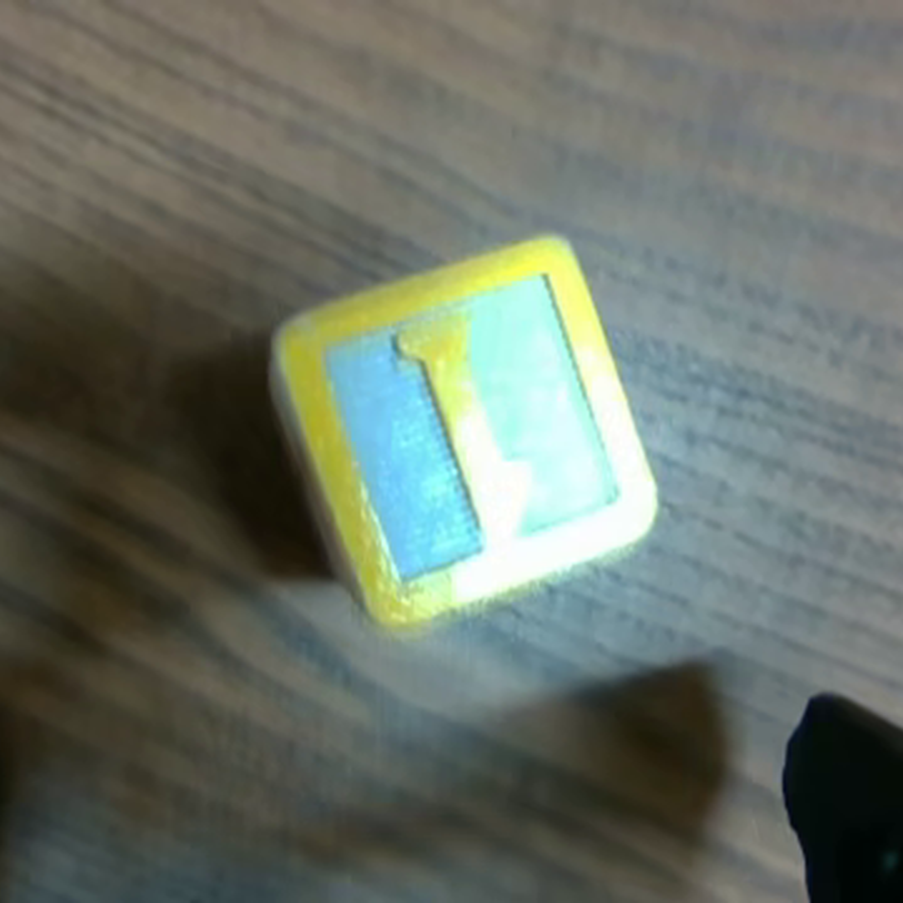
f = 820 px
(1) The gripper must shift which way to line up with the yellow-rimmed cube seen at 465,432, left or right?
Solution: Right.
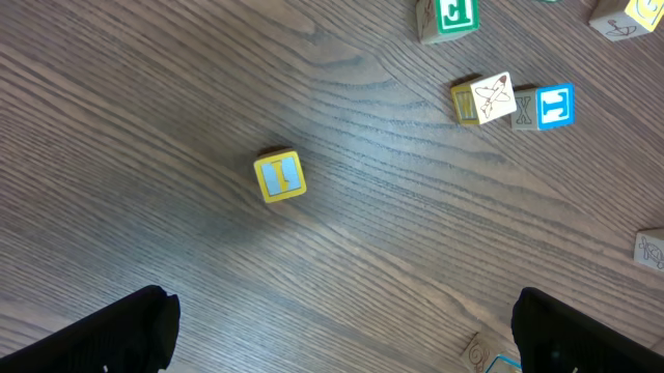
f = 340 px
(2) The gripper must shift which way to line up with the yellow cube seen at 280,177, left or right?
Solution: Left.
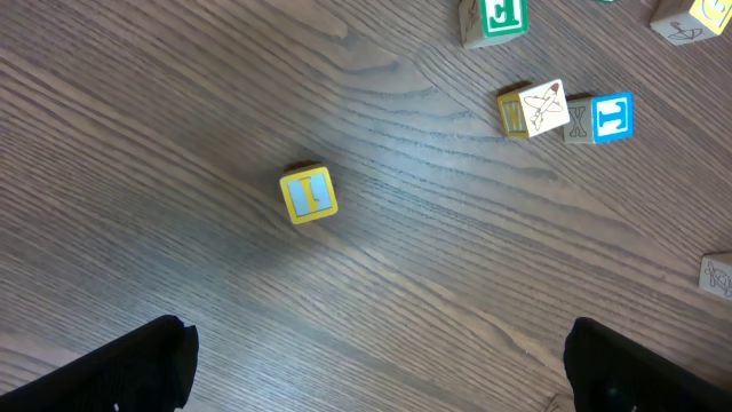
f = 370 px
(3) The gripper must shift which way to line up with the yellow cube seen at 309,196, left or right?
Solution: Left.
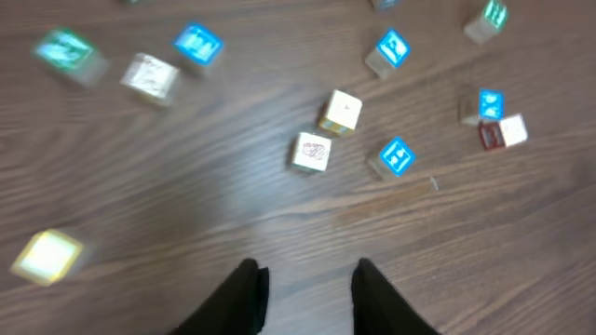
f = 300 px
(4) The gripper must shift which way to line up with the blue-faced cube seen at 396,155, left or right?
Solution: Right.
